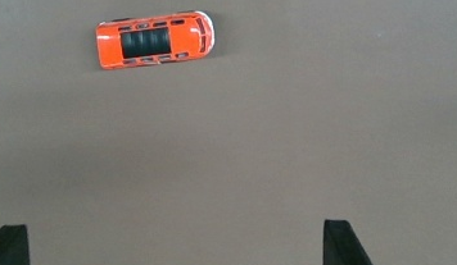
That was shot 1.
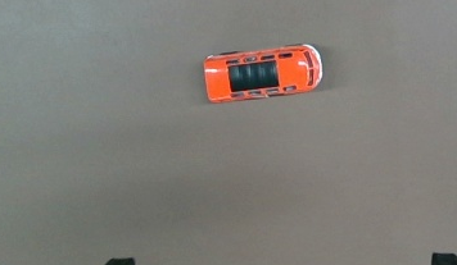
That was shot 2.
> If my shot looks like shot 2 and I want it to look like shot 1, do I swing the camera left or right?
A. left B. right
B
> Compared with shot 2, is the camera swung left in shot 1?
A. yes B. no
B
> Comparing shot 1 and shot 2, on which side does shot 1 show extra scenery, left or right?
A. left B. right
B
